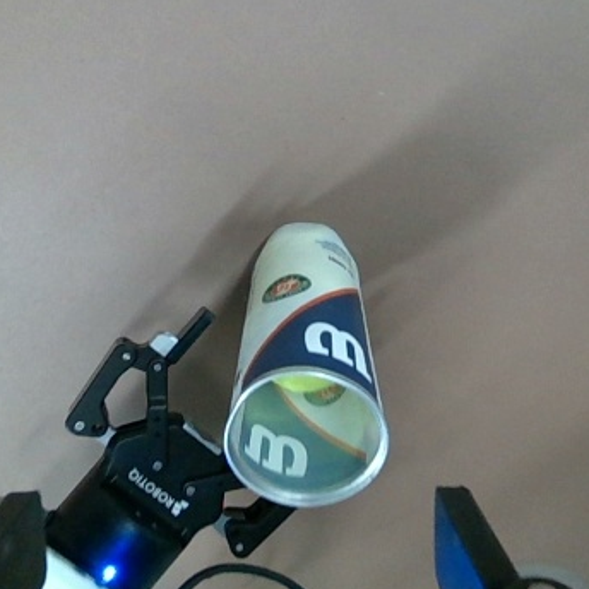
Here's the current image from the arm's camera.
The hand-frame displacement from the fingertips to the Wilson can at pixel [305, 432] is 2.2 cm to the right, 4.0 cm down and 14.8 cm forward.
